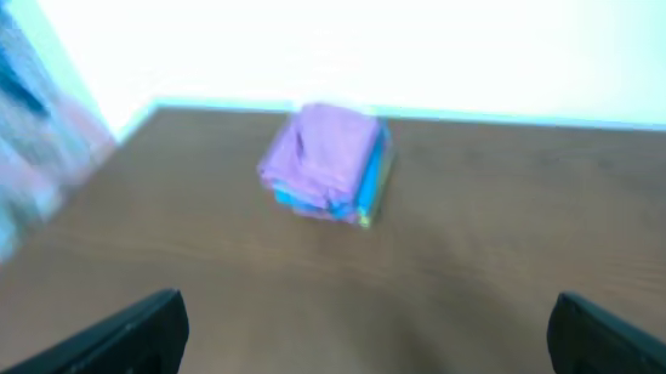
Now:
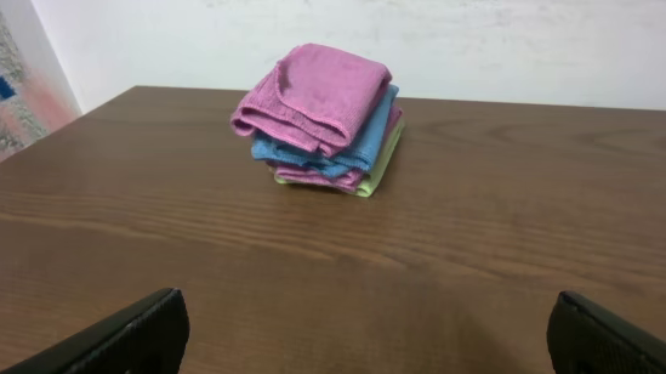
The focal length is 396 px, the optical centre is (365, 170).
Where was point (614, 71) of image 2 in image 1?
[572, 95]
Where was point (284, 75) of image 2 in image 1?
[300, 147]
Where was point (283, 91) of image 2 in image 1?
[300, 161]
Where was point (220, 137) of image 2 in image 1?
[243, 165]
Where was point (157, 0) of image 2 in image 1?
[171, 31]
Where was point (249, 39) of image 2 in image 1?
[257, 65]
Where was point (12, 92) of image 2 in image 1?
[49, 113]
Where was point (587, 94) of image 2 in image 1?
[550, 113]
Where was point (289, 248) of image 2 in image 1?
[311, 273]
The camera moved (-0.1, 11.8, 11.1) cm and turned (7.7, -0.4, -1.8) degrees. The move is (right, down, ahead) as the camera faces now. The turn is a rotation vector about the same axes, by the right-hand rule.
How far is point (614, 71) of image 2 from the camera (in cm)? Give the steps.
Match in image 1: (572, 95)
Lens distortion: small
Without the rotation = (572, 95) rotated by (-7.7, 0.4, 1.8) degrees = (574, 155)
Parallax in y = 155 - 71 = 84 px
Pixels from centre = 155 - 170 = -15 px
Depth = (focal length * move down - pixels from centre * move ahead) / parallax = (396 * 11.8 - (-15) * 11.1) / 84 = (4672.8 - (-166.5)) / 84 = 4839.3 / 84 = 57.6 cm
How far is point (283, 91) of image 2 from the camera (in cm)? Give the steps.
Match in image 1: (300, 161)
Lens distortion: small
Without the rotation = (300, 161) rotated by (-7.7, 0.4, 1.8) degrees = (302, 212)
Parallax in y = 212 - 91 = 121 px
Pixels from centre = 212 - 170 = 42 px
Depth = (focal length * move down - pixels from centre * move ahead) / parallax = (396 * 11.8 - 42 * 11.1) / 121 = (4672.8 - 466.2) / 121 = 4206.6 / 121 = 34.8 cm
